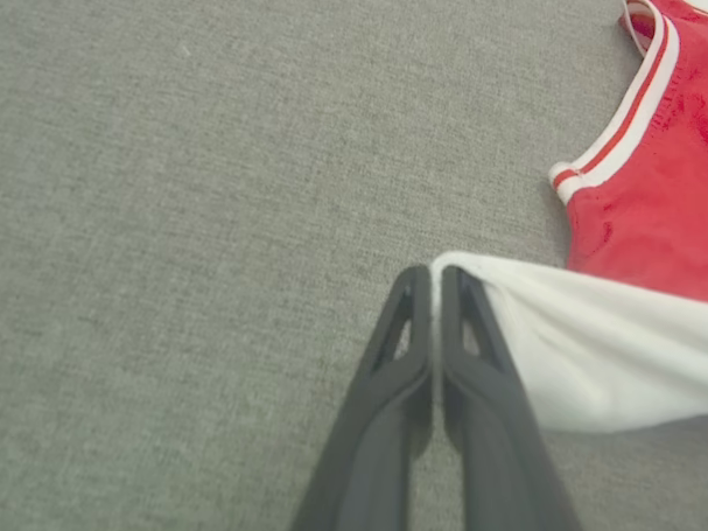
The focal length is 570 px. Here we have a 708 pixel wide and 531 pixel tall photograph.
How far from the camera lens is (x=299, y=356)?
0.17 m

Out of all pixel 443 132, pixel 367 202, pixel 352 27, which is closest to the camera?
pixel 367 202

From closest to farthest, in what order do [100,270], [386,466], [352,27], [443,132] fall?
[386,466] → [100,270] → [443,132] → [352,27]

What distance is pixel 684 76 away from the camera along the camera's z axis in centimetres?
25.4

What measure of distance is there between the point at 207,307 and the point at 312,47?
4.72 inches

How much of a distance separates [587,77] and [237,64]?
0.16 meters

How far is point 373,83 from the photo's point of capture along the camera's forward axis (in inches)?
8.96

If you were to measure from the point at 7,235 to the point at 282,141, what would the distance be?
84 mm

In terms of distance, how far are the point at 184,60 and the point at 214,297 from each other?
100 millimetres

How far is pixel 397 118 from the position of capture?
0.22 meters

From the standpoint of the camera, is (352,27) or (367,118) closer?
(367,118)

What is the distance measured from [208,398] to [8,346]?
5.2 centimetres

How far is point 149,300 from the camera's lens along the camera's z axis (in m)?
0.17

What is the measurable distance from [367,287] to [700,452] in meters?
0.12

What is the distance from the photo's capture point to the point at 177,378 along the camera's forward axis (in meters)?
0.16

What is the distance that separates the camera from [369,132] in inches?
8.39

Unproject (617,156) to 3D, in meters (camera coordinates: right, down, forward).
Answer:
(0.108, -0.045, 0.220)

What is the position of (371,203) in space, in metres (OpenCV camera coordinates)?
(0.006, -0.021, 0.196)

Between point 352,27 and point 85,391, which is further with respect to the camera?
point 352,27

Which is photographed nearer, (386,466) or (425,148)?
(386,466)

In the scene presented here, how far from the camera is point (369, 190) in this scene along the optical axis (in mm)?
199

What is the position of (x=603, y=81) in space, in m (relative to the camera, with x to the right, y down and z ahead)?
(0.119, -0.089, 0.256)

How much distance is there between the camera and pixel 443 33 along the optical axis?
254 millimetres
